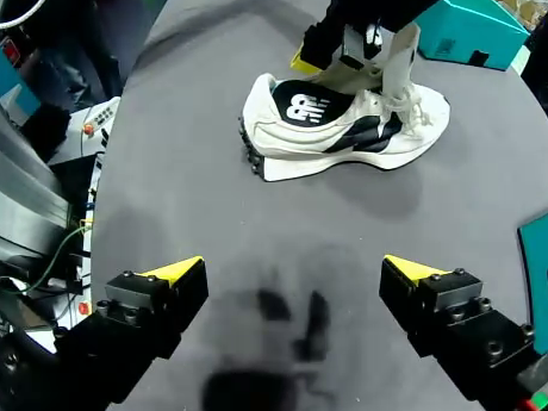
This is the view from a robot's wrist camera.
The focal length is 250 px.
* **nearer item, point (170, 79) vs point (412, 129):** Point (412, 129).
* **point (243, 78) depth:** 37.3 centimetres.
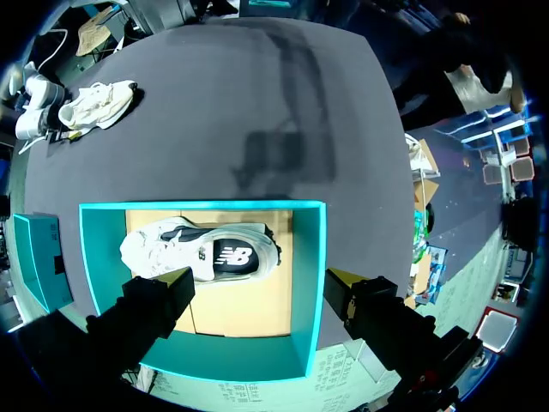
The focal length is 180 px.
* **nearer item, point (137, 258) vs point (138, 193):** Point (137, 258).
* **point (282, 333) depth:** 32.5 centimetres.
